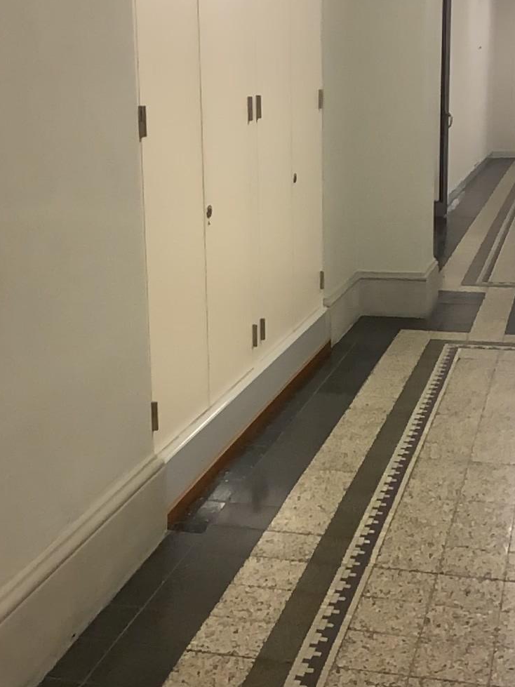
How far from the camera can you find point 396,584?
3.39m

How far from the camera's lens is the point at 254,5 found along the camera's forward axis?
15.1 ft

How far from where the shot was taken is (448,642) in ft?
10.0

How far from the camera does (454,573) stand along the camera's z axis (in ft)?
11.3

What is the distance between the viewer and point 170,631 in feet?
10.3

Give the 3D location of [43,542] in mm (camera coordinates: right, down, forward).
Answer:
(-568, 527, 3023)

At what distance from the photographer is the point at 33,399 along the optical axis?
289cm

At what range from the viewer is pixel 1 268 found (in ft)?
8.82

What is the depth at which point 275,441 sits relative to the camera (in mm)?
4699

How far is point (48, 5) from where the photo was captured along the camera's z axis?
9.37 ft
